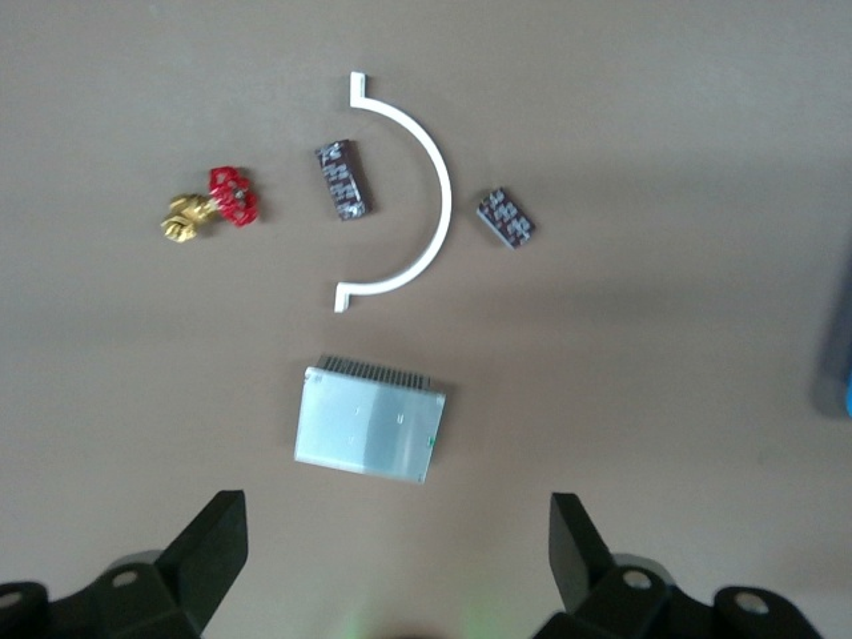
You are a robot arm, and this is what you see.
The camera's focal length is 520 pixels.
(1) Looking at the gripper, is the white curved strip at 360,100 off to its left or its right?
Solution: Looks like left.
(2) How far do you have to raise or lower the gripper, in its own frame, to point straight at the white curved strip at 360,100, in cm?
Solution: You'd move 22 centimeters up.
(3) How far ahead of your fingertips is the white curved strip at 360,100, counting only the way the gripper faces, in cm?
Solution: Roughly 26 centimeters ahead of the tips.
